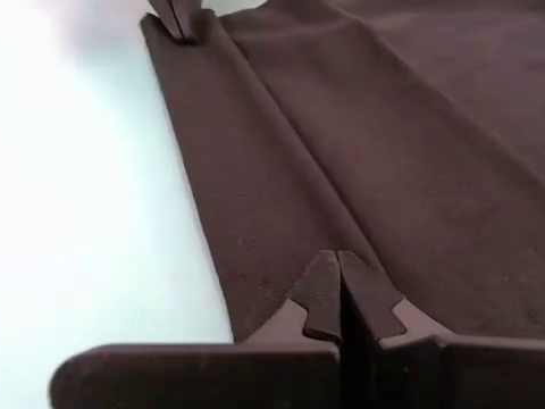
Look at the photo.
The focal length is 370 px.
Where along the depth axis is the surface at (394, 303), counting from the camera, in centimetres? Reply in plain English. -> From the lens, the surface at (394, 303) is about 7.2 cm away.
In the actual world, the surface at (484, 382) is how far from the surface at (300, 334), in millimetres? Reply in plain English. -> As the crow flies, the surface at (484, 382) to the surface at (300, 334) is 31 mm.
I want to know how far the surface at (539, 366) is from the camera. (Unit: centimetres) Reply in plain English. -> In this image, the depth of the surface at (539, 366) is roughly 3.4 cm.
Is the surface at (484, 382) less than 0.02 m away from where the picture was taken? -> No.
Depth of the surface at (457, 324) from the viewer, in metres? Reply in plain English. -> Measured from the camera, the surface at (457, 324) is 0.147 m away.
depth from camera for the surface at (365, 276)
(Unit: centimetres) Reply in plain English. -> The range from the camera to the surface at (365, 276) is 8.7 cm.
